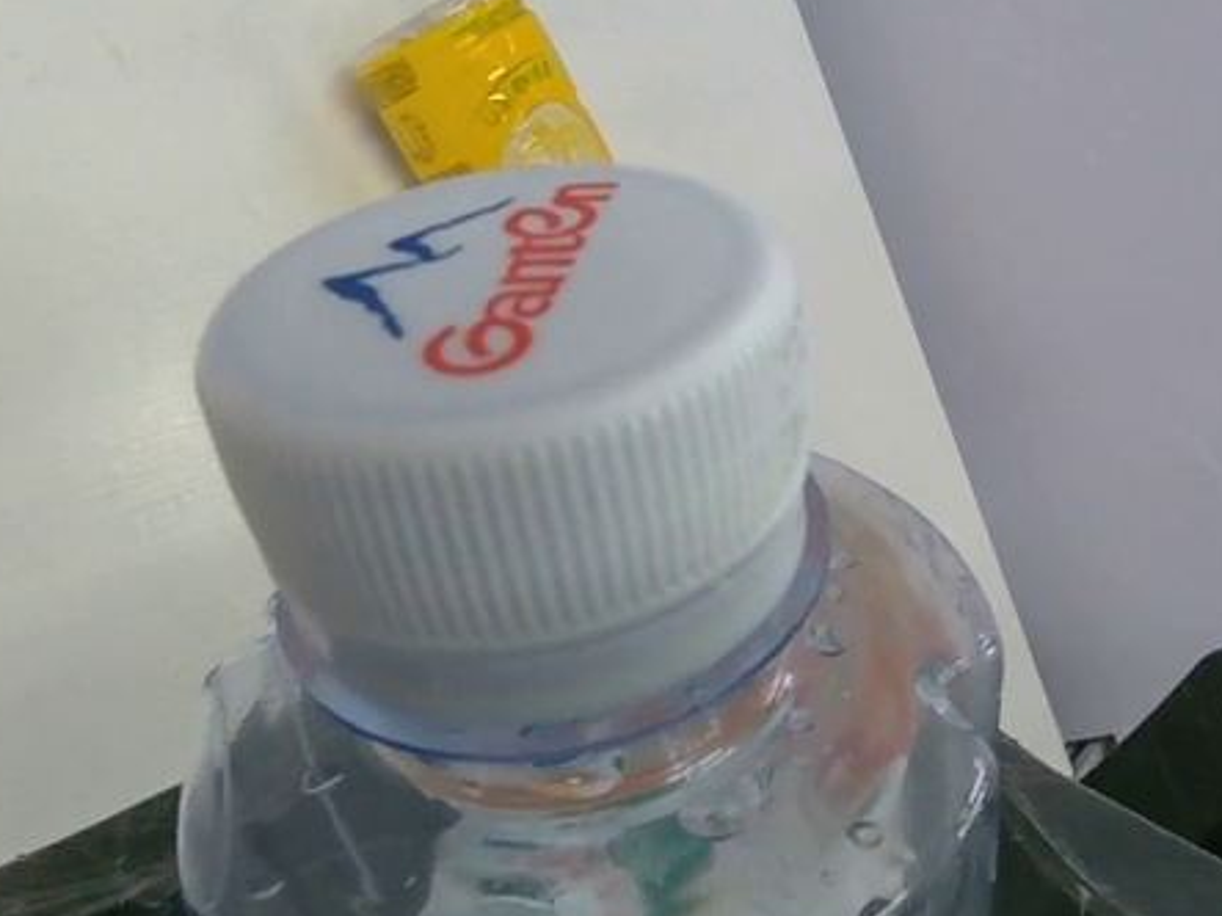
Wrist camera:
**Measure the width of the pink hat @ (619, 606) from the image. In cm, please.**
Pink hat not visible

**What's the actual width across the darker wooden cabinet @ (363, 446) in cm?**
Darker wooden cabinet not visible

